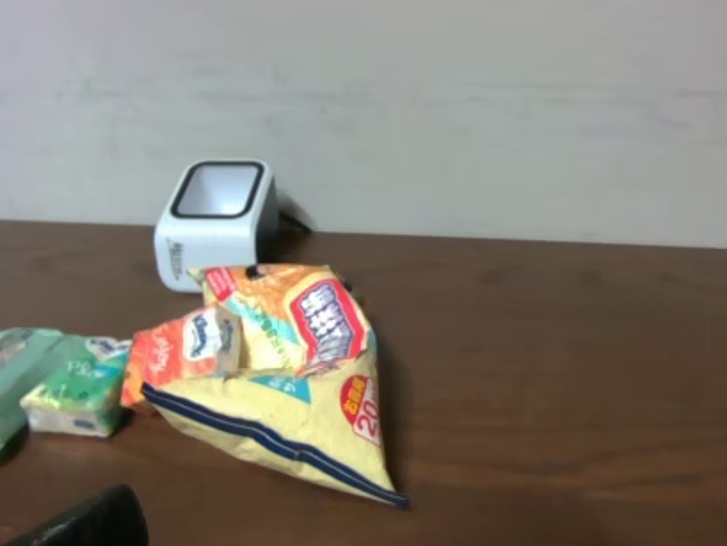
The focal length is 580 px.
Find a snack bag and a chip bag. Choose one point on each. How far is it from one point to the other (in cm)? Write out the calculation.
Snack bag: pixel (70, 406), depth ≈ 33.6 cm
Chip bag: pixel (192, 347), depth ≈ 34.8 cm
Offset across the image ≈ 7.6 cm
Depth offset = 34.8 - 33.6 = 1.2 cm
Total distance = √(offset across the image² + depth offset²) = √(7.6² + 1.2²) = 7.7 cm
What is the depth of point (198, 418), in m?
0.271
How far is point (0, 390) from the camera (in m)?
0.341
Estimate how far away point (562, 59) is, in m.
0.511
